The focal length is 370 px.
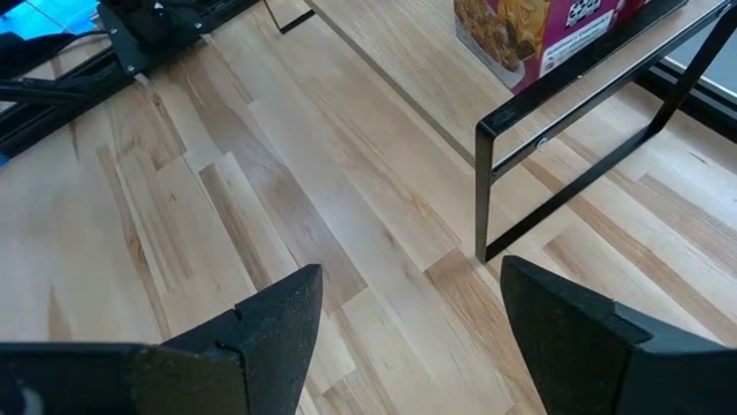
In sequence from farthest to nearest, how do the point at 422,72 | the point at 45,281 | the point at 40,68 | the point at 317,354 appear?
1. the point at 40,68
2. the point at 45,281
3. the point at 317,354
4. the point at 422,72

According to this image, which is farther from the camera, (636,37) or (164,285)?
(164,285)

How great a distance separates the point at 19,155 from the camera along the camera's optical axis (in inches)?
20.17

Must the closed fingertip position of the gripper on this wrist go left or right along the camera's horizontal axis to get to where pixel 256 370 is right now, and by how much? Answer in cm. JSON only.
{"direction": "left", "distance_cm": 3.1}

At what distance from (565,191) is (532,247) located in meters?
0.059

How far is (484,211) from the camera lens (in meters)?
0.221

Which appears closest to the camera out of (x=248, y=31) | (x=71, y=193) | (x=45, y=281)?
(x=45, y=281)

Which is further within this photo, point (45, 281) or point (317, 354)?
point (45, 281)

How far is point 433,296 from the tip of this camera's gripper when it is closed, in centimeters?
21.2

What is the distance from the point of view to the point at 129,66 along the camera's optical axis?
1.652 feet

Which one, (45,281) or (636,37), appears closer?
(636,37)

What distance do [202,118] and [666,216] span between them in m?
0.497

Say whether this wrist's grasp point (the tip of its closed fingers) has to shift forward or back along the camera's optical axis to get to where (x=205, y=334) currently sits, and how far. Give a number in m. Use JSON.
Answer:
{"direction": "back", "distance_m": 0.046}

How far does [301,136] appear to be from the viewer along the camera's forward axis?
417 mm

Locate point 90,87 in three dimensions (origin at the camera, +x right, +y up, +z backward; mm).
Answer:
(-395, 167, -509)

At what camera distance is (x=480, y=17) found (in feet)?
0.618

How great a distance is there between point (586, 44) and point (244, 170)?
1.135 ft

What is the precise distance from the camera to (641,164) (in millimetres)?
319

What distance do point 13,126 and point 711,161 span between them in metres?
0.813

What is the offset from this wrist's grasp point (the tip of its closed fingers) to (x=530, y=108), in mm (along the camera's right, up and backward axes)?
(54, 60, -48)

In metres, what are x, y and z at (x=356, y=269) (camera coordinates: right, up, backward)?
(-0.018, -0.055, -0.335)

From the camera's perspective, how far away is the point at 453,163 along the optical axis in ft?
1.186

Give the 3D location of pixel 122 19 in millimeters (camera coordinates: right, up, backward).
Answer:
(-335, 249, -486)

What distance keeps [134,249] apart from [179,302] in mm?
94

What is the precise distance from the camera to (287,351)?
0.253 feet

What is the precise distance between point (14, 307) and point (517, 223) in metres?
0.528

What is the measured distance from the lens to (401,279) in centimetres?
32.2
